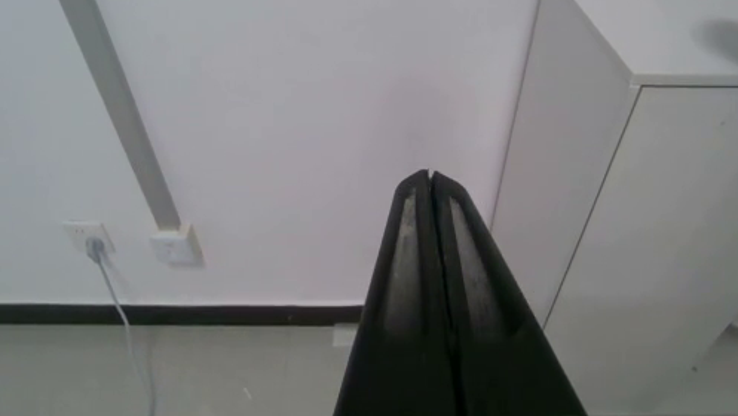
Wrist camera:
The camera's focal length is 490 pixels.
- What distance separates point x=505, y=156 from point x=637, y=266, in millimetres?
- 301 millimetres.
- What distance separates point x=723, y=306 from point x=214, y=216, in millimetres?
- 772 millimetres.
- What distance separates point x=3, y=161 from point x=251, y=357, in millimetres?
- 572 millimetres.
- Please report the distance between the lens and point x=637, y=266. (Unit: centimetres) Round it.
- 50 centimetres.
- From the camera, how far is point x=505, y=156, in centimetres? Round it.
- 76 centimetres.
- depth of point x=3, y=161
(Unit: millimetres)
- 805 millimetres.
